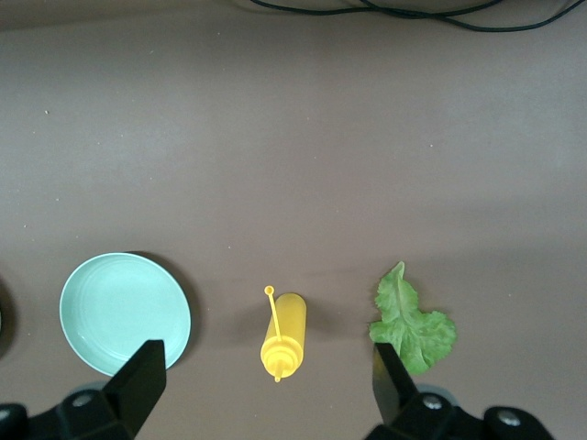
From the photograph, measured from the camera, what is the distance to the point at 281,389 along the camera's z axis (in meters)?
0.552

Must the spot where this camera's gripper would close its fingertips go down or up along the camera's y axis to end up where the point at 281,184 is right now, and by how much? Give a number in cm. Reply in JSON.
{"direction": "up", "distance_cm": 11.2}

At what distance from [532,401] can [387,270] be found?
0.994 ft

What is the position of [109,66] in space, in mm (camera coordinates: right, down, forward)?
(-259, -216, 489)

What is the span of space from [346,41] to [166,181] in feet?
1.029

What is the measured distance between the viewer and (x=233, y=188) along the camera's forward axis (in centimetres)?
50.6

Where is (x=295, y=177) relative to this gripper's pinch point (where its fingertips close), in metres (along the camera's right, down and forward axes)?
(0.011, -0.122, 0.334)

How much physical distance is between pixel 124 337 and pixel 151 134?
31.4cm

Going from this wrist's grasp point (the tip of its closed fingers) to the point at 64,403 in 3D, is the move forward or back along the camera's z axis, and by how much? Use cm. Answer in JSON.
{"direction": "back", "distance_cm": 6.0}

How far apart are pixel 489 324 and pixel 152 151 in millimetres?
548

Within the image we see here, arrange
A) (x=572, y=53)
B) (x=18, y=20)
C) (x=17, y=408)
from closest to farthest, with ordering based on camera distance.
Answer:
(x=17, y=408) → (x=572, y=53) → (x=18, y=20)

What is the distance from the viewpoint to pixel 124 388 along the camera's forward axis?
114mm

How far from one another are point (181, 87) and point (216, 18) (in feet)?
0.336

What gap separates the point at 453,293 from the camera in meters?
0.513

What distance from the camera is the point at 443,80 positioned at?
46.7 centimetres

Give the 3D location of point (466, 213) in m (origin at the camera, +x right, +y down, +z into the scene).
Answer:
(0.238, -0.012, 0.493)

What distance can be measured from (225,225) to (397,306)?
10.84 inches

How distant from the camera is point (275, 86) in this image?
0.480 m

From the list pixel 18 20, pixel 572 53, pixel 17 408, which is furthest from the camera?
pixel 18 20

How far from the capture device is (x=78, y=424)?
95 mm

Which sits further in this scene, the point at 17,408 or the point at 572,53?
the point at 572,53

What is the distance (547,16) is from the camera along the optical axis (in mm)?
448

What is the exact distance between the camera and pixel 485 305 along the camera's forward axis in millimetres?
512

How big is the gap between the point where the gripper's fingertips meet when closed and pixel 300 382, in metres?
0.430

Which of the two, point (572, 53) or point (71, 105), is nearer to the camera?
point (572, 53)

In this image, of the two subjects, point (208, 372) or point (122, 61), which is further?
point (208, 372)

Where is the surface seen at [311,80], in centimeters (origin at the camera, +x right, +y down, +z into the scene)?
(2.1, -19.0, 47.6)
